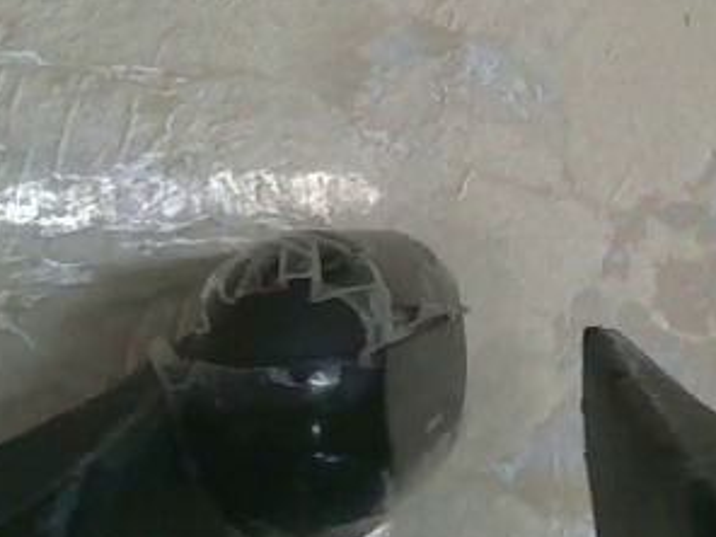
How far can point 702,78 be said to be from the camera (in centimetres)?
21.2

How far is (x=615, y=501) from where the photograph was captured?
0.370 ft

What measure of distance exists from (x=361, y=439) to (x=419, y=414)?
0.012 m

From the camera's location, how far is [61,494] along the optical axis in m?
0.084

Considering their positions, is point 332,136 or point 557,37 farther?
point 557,37

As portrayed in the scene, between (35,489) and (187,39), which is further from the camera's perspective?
(187,39)

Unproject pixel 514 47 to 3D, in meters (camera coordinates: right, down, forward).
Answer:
(0.032, -0.045, 0.186)

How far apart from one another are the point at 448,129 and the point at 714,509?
11.2cm

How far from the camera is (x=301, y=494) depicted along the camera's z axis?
0.118m

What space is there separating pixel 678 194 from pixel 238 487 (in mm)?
131

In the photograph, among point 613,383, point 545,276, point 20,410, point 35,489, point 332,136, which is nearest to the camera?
point 35,489

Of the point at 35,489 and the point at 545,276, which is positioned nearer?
the point at 35,489

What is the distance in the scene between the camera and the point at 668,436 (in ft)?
0.312

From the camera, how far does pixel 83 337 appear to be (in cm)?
14.7

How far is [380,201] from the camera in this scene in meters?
0.171

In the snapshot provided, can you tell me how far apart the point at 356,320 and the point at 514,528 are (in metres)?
0.080

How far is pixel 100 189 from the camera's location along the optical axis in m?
0.148

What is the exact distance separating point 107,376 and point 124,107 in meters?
0.041

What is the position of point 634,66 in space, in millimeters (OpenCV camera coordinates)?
(62, -45, 202)

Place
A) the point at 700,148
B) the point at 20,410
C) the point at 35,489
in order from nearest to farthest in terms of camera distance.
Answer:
the point at 35,489 < the point at 20,410 < the point at 700,148

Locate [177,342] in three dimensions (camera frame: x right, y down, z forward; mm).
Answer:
(-24, 10, 131)

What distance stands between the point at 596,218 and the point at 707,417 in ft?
0.325

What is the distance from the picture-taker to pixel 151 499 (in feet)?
0.343
